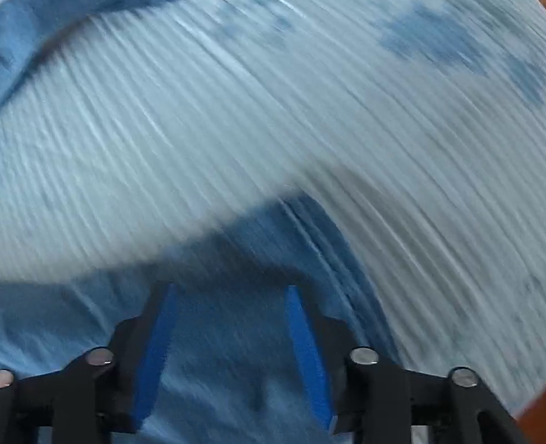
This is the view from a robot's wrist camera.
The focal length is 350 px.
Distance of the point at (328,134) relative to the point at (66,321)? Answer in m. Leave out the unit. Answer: 0.179
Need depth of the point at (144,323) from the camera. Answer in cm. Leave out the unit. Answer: 9.1
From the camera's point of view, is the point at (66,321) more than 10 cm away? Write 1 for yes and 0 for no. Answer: 1
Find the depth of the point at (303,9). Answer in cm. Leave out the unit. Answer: 20.5
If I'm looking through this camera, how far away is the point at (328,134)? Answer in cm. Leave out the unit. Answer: 18.6
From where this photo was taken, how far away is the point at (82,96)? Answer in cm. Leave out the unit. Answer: 21.2
